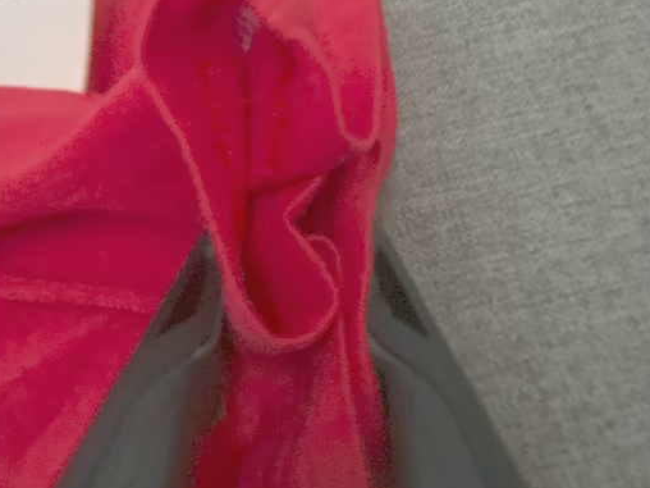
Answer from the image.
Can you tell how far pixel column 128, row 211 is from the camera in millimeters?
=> 104
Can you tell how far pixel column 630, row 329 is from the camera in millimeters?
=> 93
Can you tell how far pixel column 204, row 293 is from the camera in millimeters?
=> 87
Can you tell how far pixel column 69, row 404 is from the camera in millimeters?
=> 97
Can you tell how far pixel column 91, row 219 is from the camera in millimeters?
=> 106
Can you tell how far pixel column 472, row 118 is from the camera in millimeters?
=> 112
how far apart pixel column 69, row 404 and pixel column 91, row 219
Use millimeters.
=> 30
